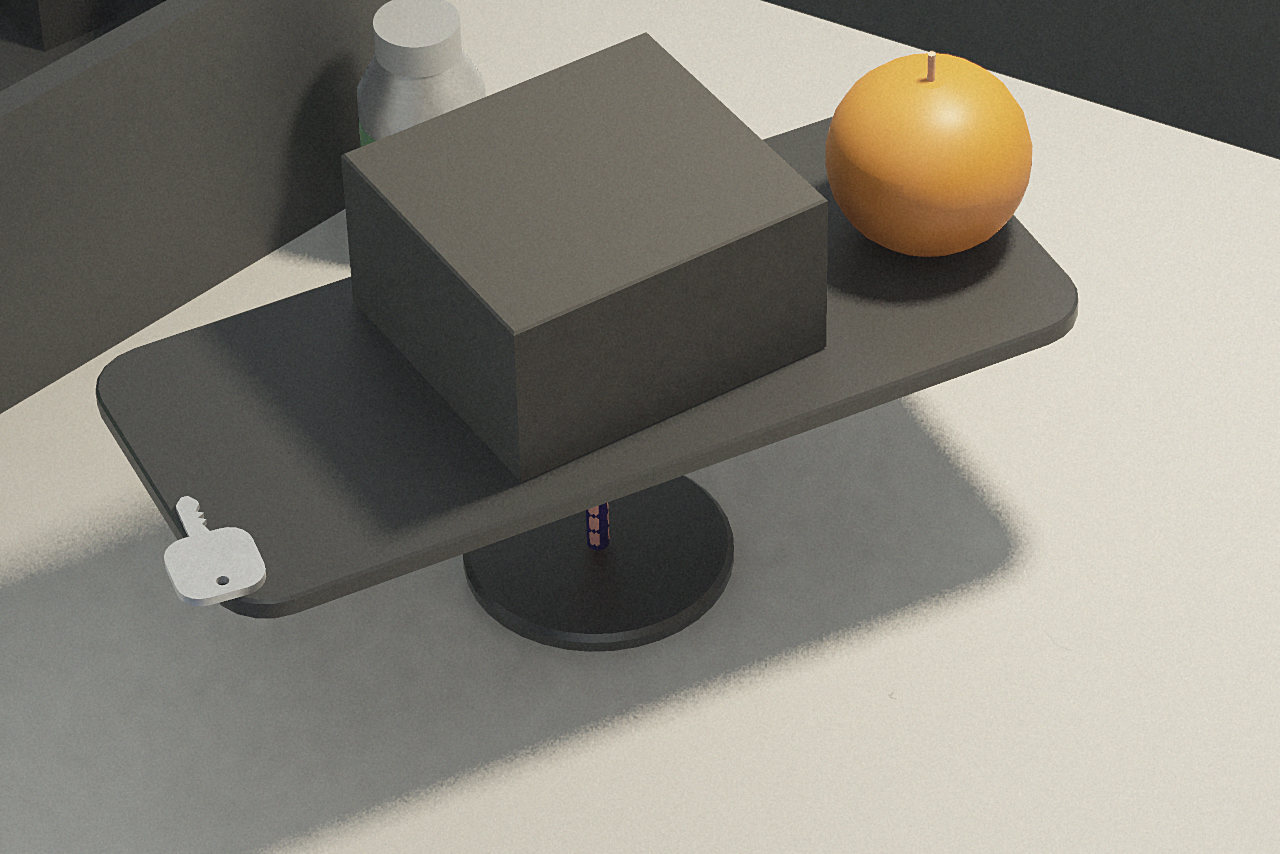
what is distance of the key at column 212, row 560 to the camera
1.33 metres
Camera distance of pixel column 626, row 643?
1.44 metres
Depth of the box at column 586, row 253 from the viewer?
1.34 metres
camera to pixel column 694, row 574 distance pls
1.46 metres
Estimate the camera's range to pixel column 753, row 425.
1.38 metres
